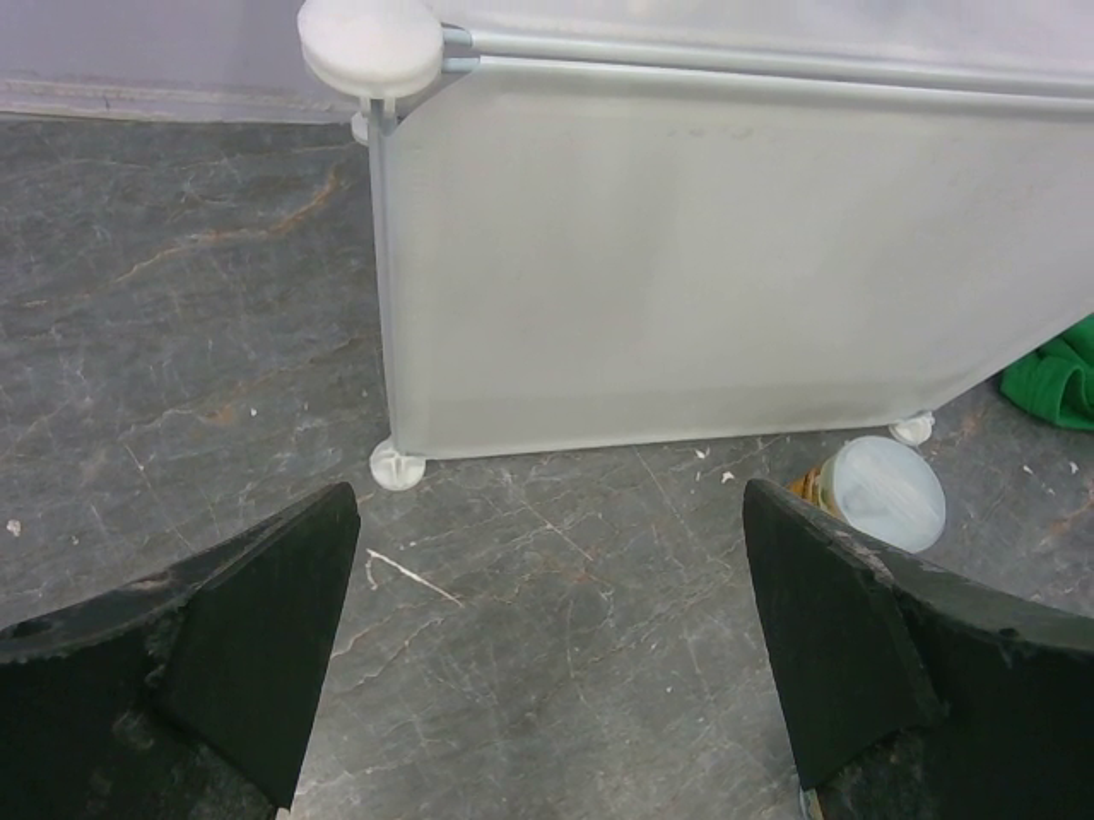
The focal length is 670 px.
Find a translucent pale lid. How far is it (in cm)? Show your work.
Pixel: (886, 491)
Edges: (831, 463), (945, 519)
Size in the image = √((945 - 831)² + (519 - 463)²) = 127 px
Actual size ≈ 7.6 cm
Distance from the camera = focal length · actual size / size in the image = 670 · 7.6 / 127 = 40.1 cm
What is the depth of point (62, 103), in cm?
51.5
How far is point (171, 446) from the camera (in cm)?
41.9
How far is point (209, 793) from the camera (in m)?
0.085
